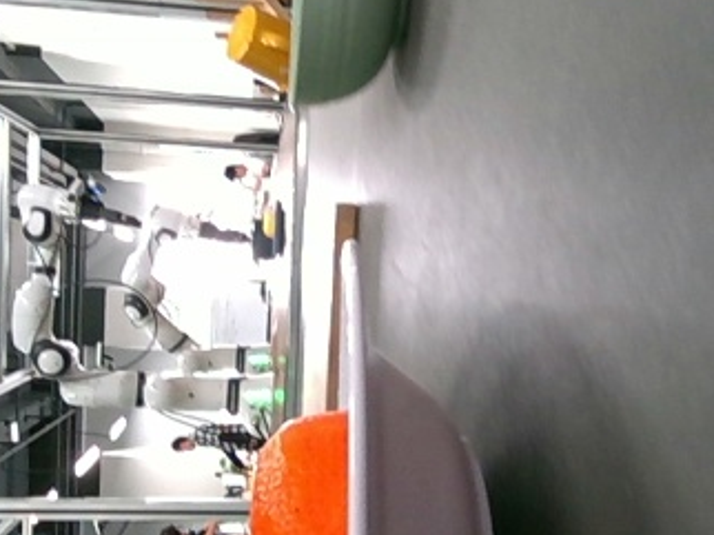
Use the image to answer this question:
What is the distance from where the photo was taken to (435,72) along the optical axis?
1.207 feet

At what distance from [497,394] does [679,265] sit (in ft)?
0.350

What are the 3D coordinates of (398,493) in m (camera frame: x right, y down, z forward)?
(0.009, 0.048, 0.179)

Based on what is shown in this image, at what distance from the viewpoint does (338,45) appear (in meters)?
0.443

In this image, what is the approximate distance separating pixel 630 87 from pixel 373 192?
0.377 m

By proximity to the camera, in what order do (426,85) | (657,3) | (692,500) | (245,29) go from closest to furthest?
(692,500) < (657,3) < (426,85) < (245,29)

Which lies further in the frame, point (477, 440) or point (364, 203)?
point (364, 203)

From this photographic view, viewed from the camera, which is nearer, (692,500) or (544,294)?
(692,500)

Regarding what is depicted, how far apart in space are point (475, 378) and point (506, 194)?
0.060 m

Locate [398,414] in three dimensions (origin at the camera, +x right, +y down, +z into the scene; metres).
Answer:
(0.009, 0.034, 0.195)

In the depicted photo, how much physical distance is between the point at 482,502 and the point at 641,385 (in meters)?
0.052

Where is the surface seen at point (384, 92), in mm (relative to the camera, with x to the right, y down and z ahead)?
(17, -105, 525)

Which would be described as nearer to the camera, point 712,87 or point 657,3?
point 712,87

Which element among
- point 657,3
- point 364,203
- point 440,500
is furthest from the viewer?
point 364,203

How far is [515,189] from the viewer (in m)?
0.240

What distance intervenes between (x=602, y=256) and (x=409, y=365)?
0.219 m

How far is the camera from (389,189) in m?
0.479

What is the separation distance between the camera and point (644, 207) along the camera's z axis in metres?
0.159

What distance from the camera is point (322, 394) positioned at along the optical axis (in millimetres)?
752

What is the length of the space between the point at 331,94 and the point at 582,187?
0.298m

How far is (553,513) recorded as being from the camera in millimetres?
195

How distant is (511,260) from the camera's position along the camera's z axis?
240 millimetres

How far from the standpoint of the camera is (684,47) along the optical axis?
0.485 feet
